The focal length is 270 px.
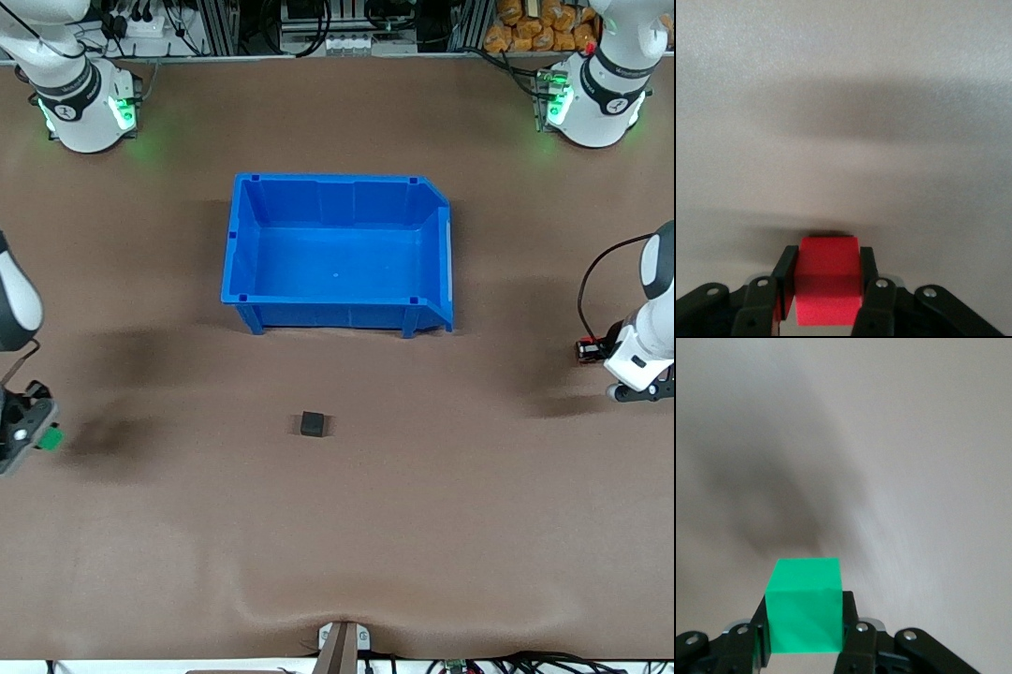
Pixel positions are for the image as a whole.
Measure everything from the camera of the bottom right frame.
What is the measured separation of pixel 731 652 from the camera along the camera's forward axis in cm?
9.5

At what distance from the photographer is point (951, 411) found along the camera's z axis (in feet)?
0.722

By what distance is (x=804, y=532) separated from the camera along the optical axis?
0.722 ft

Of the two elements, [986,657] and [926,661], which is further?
[986,657]

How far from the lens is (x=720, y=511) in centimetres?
21.6

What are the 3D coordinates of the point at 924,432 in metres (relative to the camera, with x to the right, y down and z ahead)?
(0.063, -0.059, 0.220)

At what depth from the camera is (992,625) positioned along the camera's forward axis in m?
0.232

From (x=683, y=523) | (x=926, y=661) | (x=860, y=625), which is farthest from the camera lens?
(x=683, y=523)

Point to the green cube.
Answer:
(804, 606)

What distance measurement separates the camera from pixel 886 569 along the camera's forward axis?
8.85 inches

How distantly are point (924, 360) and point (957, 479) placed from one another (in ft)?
0.320

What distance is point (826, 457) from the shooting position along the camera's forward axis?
0.713ft

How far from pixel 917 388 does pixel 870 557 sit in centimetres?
14.0

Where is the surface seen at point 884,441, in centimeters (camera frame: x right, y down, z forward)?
(3.2, -5.2, 21.9)

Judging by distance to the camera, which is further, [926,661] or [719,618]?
[719,618]

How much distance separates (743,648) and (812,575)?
5.1 centimetres

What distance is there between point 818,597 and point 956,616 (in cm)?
15.6

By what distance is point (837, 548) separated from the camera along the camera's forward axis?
22.2 centimetres
